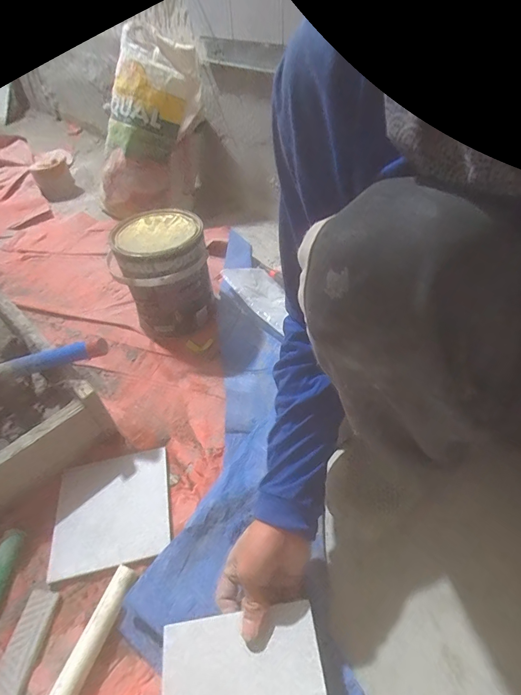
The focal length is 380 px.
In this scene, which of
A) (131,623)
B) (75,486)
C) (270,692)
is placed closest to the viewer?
(270,692)

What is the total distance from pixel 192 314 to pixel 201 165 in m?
0.522

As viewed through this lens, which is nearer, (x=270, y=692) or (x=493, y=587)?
(x=270, y=692)

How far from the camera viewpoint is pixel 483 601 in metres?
0.428

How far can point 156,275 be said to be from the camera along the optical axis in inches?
24.56

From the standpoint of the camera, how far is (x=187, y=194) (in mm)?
984

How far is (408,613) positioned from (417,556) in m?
0.059

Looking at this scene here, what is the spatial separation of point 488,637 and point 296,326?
39.6 centimetres

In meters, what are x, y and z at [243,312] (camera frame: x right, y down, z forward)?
(-0.036, -0.072, 0.771)

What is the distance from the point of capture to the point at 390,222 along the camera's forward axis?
0.617ft

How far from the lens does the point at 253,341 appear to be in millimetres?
719

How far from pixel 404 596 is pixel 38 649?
40.5 centimetres

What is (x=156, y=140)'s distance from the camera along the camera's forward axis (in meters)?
0.892

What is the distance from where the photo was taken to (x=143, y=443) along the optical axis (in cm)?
57.6

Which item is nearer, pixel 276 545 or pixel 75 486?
pixel 276 545

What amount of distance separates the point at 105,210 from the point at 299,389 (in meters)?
0.912

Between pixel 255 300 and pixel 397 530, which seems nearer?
pixel 397 530

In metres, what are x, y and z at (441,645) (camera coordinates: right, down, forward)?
(0.193, 0.319, 0.404)

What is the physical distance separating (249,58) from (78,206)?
629mm

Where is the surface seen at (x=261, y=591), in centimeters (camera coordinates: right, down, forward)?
(0.1, 23.8, 36.8)

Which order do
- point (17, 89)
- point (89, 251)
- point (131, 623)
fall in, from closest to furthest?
point (131, 623) → point (89, 251) → point (17, 89)

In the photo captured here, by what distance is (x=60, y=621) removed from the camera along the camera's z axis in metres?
0.425

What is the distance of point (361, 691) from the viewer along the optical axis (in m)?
0.374
